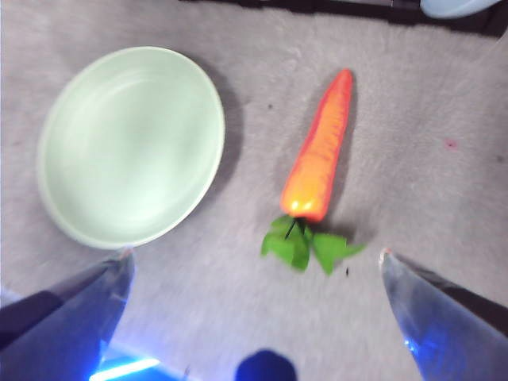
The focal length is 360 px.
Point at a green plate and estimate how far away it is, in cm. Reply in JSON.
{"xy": [131, 146], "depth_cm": 36.6}
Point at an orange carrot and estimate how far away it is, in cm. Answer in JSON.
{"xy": [307, 190], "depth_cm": 27.9}
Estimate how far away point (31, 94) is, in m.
0.415
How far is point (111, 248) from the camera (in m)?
0.351
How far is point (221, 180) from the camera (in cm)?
33.6
